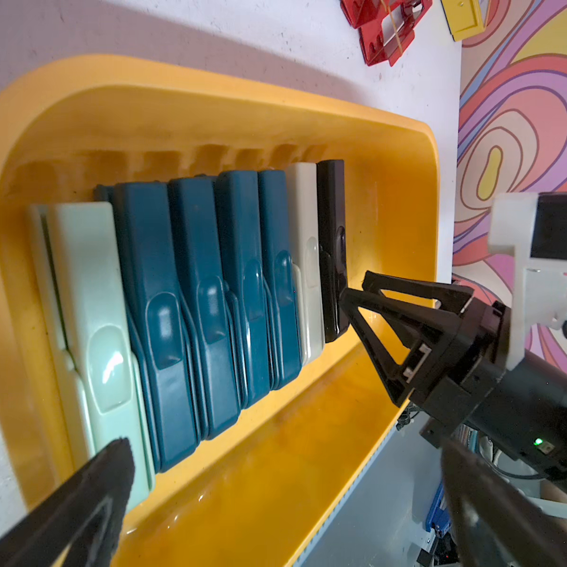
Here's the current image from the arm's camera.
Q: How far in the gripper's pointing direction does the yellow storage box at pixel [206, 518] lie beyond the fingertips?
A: 5.4 cm or so.
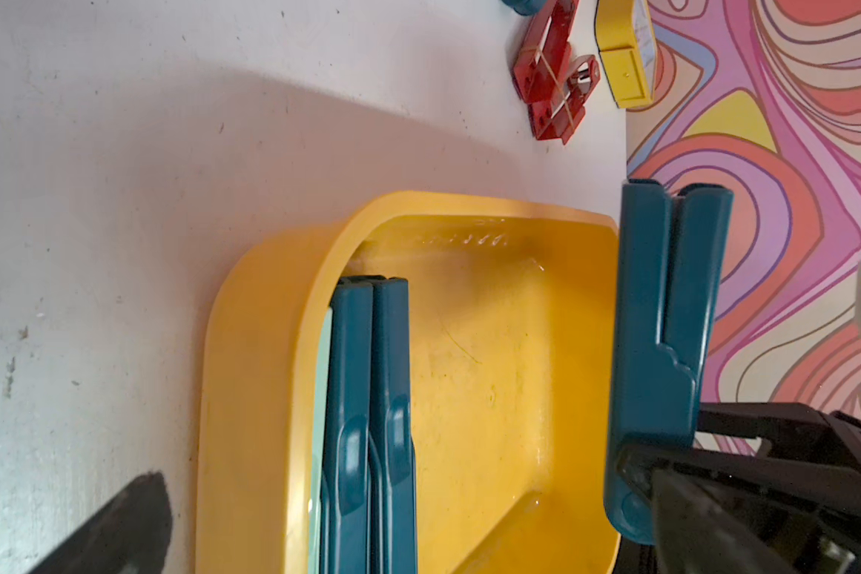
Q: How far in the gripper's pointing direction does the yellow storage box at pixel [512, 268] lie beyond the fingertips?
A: 26.3 cm or so.
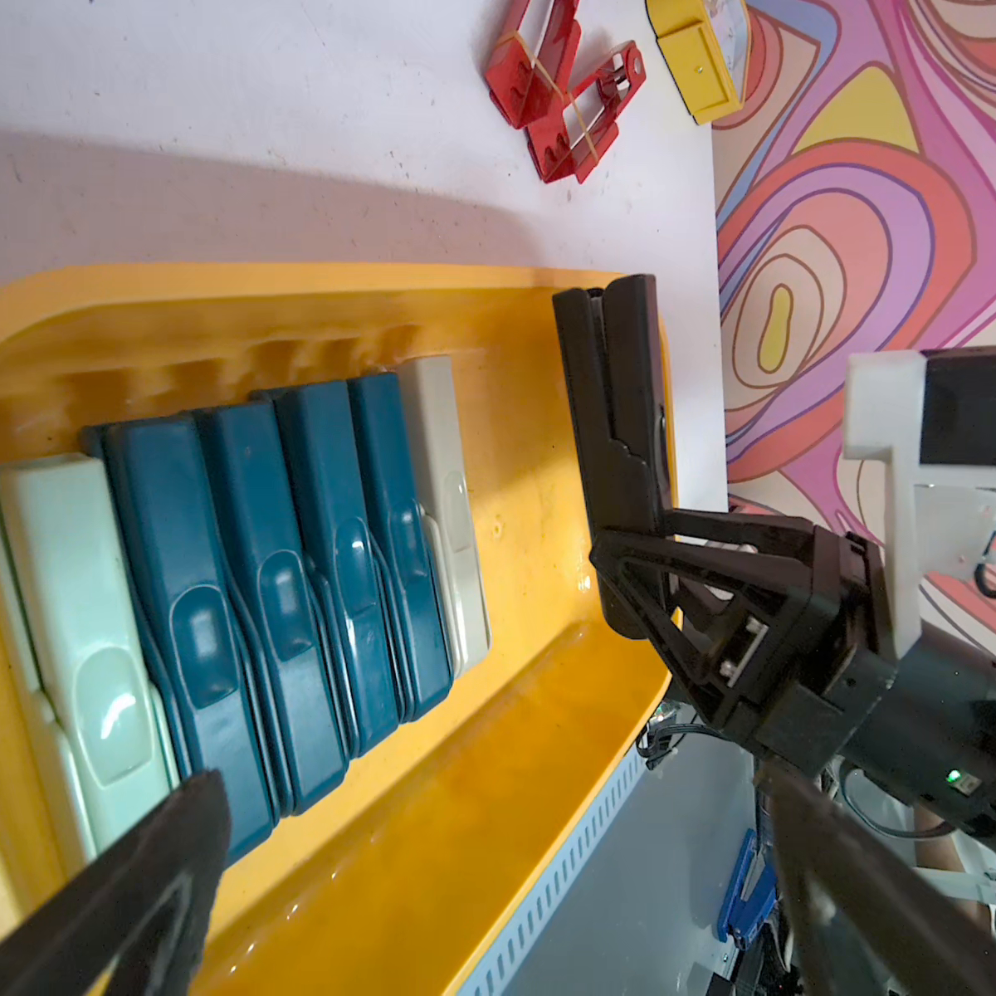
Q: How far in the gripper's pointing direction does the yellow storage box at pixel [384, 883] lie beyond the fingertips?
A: 8.0 cm or so.
